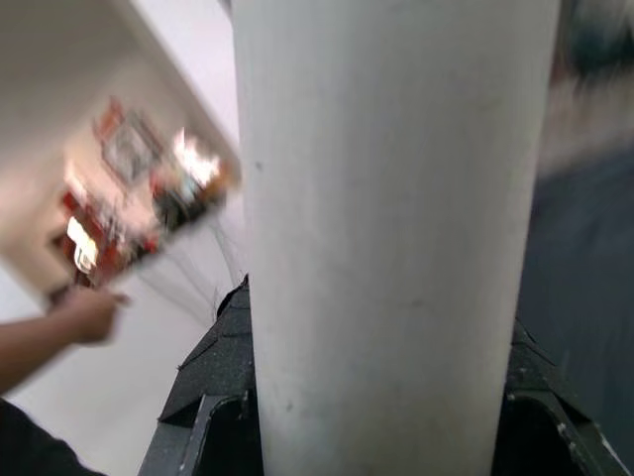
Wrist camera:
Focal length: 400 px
Query: How far is the leg at (387, 198) from me, looking through this camera?
Result: 4.9 centimeters
Query: How far is the surface at (384, 184) from me, looking through this camera?
Result: 4.9 centimeters
Query: How far is the surface at (521, 438) from me, looking through this camera?
Result: 6.2 centimeters
Query: How far is the surface at (509, 396) from me, looking through this camera?
Result: 6.1 centimeters
Query: How far is the surface at (348, 391) from me, looking through this camera?
Result: 5.3 centimeters
Query: How far is the surface at (457, 460) from me, looking through this camera?
Result: 5.7 centimeters
